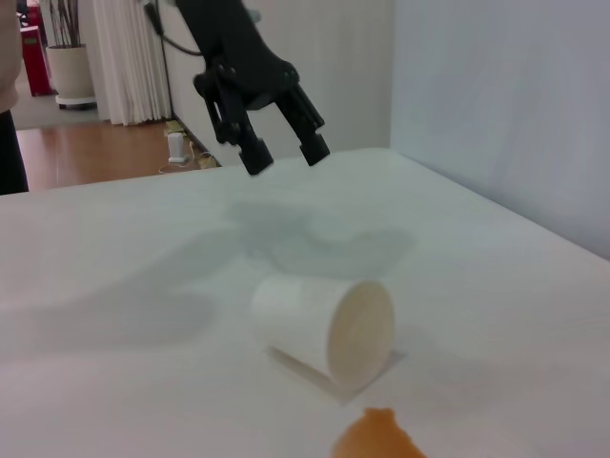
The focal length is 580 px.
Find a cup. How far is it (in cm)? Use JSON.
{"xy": [329, 323], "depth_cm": 34.2}
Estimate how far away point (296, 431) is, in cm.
33.7
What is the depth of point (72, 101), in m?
3.236
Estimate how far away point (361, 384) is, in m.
0.374
